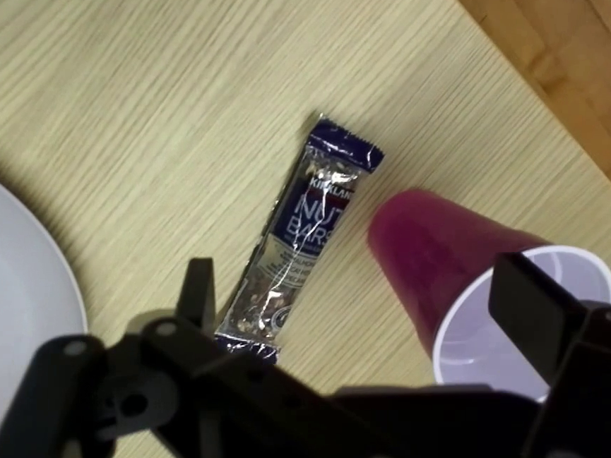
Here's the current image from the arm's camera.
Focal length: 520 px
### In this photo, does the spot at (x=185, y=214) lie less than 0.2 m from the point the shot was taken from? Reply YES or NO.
NO

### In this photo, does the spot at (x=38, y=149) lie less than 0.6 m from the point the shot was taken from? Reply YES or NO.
YES

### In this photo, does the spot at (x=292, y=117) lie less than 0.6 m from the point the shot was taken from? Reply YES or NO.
YES

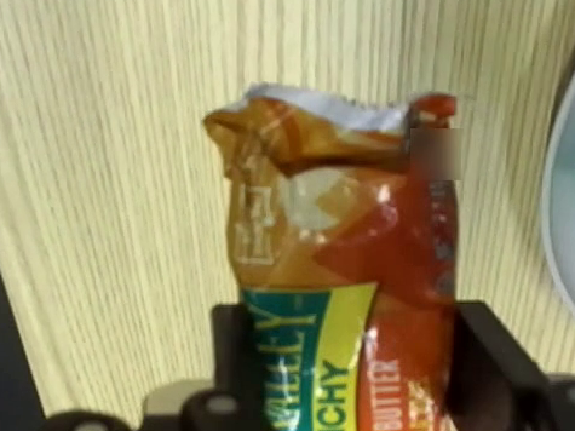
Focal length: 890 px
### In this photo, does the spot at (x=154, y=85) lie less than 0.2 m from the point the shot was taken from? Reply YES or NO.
NO

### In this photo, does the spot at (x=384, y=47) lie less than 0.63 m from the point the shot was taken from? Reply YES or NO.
YES

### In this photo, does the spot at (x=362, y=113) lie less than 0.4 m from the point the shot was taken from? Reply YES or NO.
YES

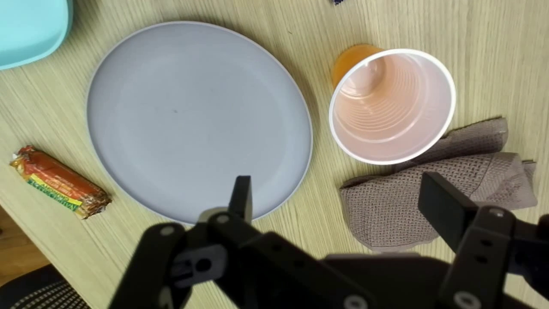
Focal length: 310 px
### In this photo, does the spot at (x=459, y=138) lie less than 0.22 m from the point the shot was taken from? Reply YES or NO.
NO

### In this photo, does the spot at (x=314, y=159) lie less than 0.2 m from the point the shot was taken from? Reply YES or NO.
NO

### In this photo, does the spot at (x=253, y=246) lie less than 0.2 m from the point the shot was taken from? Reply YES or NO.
YES

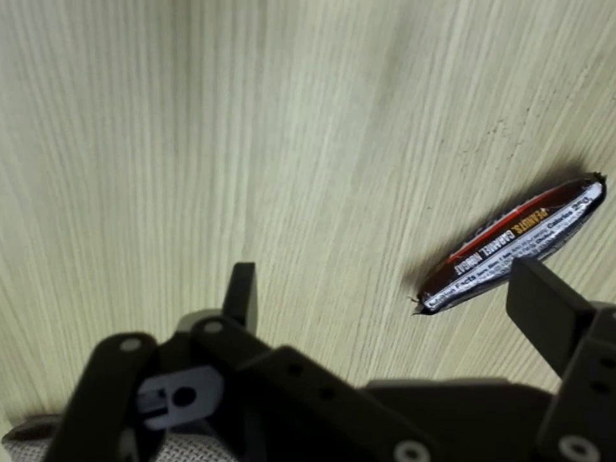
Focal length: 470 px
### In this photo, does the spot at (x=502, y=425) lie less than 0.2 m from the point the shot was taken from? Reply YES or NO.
YES

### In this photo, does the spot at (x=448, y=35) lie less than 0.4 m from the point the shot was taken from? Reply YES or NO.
YES

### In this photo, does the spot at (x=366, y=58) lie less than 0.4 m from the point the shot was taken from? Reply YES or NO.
YES

